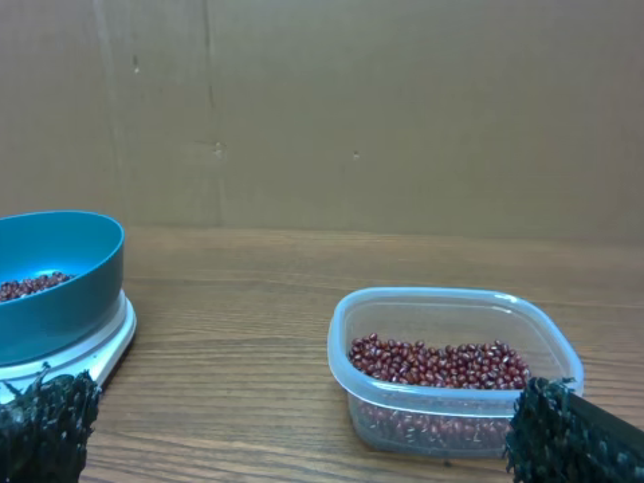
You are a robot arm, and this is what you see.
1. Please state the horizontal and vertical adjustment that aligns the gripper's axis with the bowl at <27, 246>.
The gripper should go 271 millimeters to the left and 106 millimeters down.
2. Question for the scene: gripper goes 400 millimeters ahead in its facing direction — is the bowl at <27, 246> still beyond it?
nope
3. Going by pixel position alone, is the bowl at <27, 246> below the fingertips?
Nope.
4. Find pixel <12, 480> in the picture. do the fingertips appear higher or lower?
The fingertips are higher in the picture.
